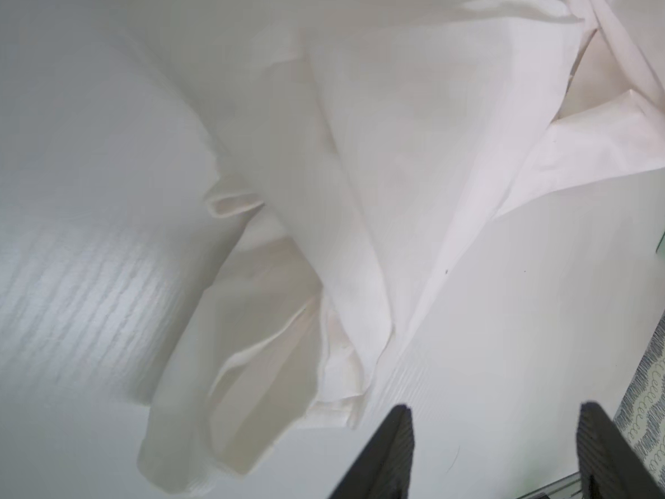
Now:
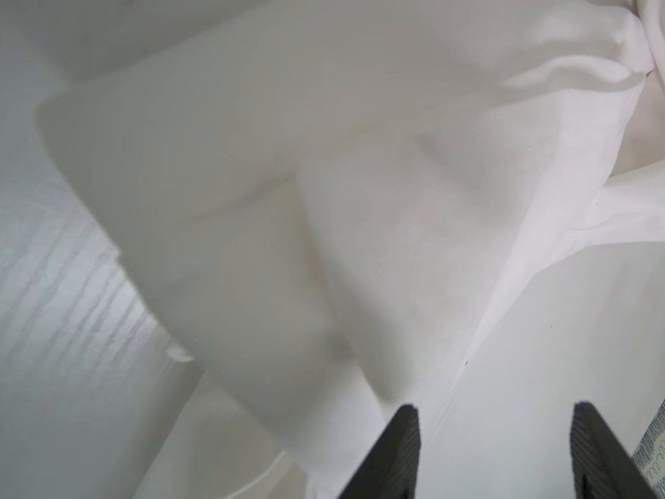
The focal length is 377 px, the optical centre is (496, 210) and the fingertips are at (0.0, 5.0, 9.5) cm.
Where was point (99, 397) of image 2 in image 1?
[125, 300]
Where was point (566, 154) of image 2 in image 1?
[519, 78]
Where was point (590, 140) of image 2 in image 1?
[539, 68]
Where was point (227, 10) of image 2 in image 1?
out of view
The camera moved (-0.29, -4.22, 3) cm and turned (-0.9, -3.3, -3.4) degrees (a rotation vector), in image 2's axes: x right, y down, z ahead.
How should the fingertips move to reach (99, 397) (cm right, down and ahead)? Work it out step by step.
Match in image 1: (125, 300)
Lens distortion: small
Corrected for the turn = (125, 300) rotated by (0.9, 3.3, 3.4) degrees = (162, 269)
Parallax in y = 269 - 397 = -128 px
Pixels from centre = 269 - 210 = 59 px
Depth = (focal length * move down - pixels from centre * move ahead) / parallax = (377 * (-4.22) - 59 * 3) / (-128) = (-1590.94 - 177) / (-128) = -1767.94 / (-128) = 13.8 cm
Right of the camera: about -14.6 cm
Down from the camera: about 6.4 cm
Offset = (right, down, depth) - fingertips = (-14.6, 6.4, 13.8) - (0.0, 5.0, 9.5) = (-14.6, 1.4, 4.3) cm
Between the fingers? no
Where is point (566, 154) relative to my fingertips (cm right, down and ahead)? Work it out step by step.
Match in image 1: (519, 78)
Lens distortion: small
Corrected for the turn = (519, 78) rotated by (0.9, 3.3, 3.4) degrees = (549, 73)
Parallax in y = 73 - 154 = -81 px
Pixels from centre = 73 - 210 = -137 px
Depth = (focal length * move down - pixels from centre * move ahead) / parallax = (377 * (-4.22) - (-137) * 3) / (-81) = (-1590.94 - (-411)) / (-81) = -1179.94 / (-81) = 14.6 cm
Right of the camera: about 2.7 cm
Down from the camera: about -2.0 cm
Offset = (right, down, depth) - fingertips = (2.7, -2.0, 14.6) - (0.0, 5.0, 9.5) = (2.7, -7.0, 5.1) cm
Between the fingers? no
